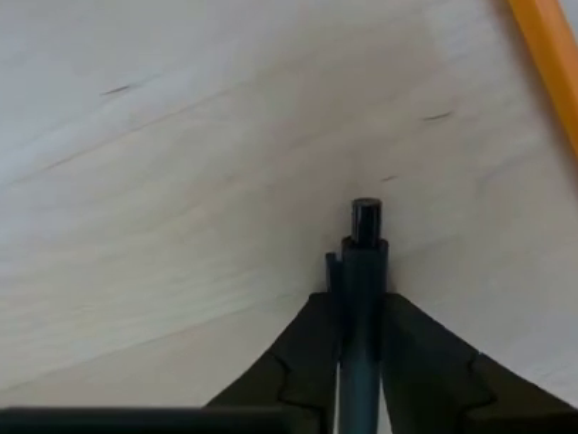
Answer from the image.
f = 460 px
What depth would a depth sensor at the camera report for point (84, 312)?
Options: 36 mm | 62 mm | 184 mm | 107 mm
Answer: 107 mm
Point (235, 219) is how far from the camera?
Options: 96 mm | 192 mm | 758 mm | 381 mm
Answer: 96 mm
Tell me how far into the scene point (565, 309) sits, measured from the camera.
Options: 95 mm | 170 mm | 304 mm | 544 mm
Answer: 95 mm
